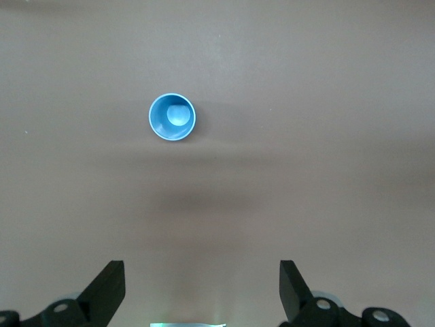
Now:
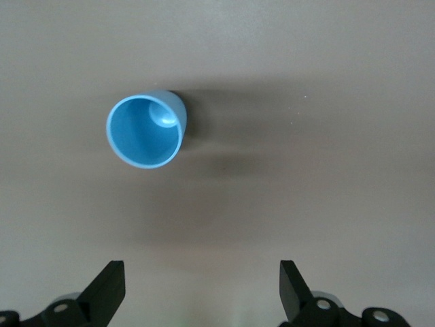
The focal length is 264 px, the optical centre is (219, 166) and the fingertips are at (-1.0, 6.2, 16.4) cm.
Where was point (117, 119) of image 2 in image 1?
[155, 108]
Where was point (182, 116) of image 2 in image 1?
[194, 112]
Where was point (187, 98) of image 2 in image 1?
[195, 106]
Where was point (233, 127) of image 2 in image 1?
[224, 128]
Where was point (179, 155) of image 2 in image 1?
[183, 146]
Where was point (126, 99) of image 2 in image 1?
[165, 95]
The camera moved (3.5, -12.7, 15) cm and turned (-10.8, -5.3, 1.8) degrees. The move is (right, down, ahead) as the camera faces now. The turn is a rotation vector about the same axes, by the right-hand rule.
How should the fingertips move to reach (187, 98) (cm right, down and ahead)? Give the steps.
Same point in image 1: (195, 106)
Lens distortion: small
With the camera's turn undone = (195, 106) rotated by (10.8, 5.3, -1.8) degrees = (216, 52)
Shift in y = 52 - 98 = -46 px
Pixels from centre = 52 - 166 = -114 px
Depth = (focal length * move down - pixels from centre * move ahead) / shift = (264 * (-12.7) - (-114) * 15) / (-46) = (-3352.8 - (-1710)) / (-46) = -1642.8 / (-46) = 35.7 cm
Right of the camera = (x - centre x) * depth / focal length = (187 - 219) * 35.7 / 264 = -4.3 cm
Down from the camera = (y - centre y) * depth / focal length = (98 - 166) * 35.7 / 264 = -9.2 cm
From the fingertips = (right, down, depth) - fingertips = (-4.3, -9.2, 35.7) - (-1.0, 6.2, 16.4) = (-3.3, -15.4, 19.3) cm
Would closing now pinch that exact spot? no
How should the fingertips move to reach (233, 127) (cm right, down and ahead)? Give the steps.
Same point in image 1: (224, 128)
Lens distortion: small
With the camera's turn undone = (224, 128) rotated by (10.8, 5.3, -1.8) degrees = (247, 74)
Shift in y = 74 - 127 = -53 px
Pixels from centre = 74 - 166 = -92 px
Depth = (focal length * move down - pixels from centre * move ahead) / shift = (264 * (-12.7) - (-92) * 15) / (-53) = (-3352.8 - (-1380)) / (-53) = -1972.8 / (-53) = 37.2 cm
Right of the camera = (x - centre x) * depth / focal length = (233 - 219) * 37.2 / 264 = 2.0 cm
Down from the camera = (y - centre y) * depth / focal length = (127 - 166) * 37.2 / 264 = -5.5 cm
From the fingertips = (right, down, depth) - fingertips = (2.0, -5.5, 37.2) - (-1.0, 6.2, 16.4) = (3.0, -11.7, 20.8) cm
Would closing now pinch that exact spot? no
